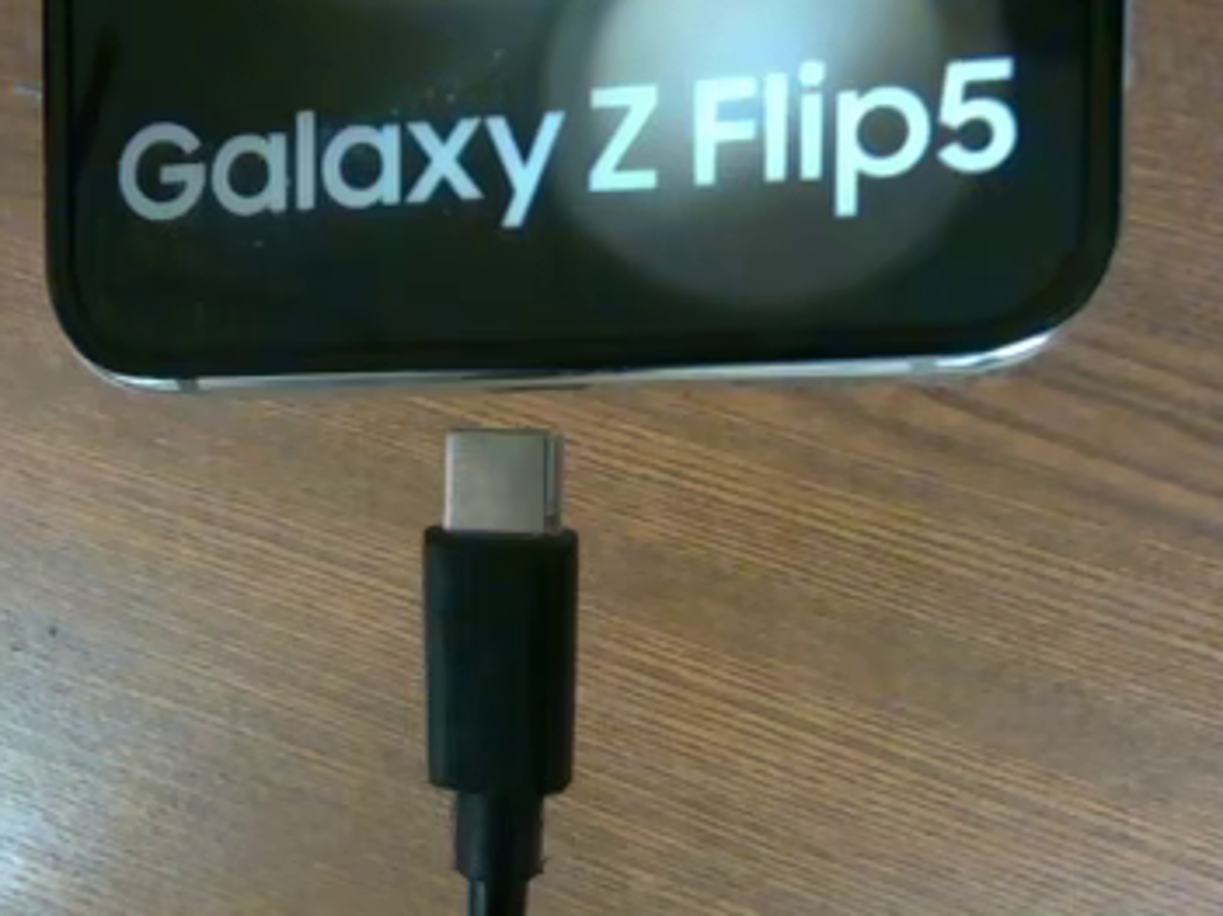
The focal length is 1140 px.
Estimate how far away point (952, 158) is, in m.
0.07
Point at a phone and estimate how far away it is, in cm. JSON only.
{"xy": [587, 144], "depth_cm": 6.9}
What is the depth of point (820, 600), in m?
0.26
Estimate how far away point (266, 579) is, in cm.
28.5
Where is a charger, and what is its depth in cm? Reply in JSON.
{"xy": [500, 666], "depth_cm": 8.3}
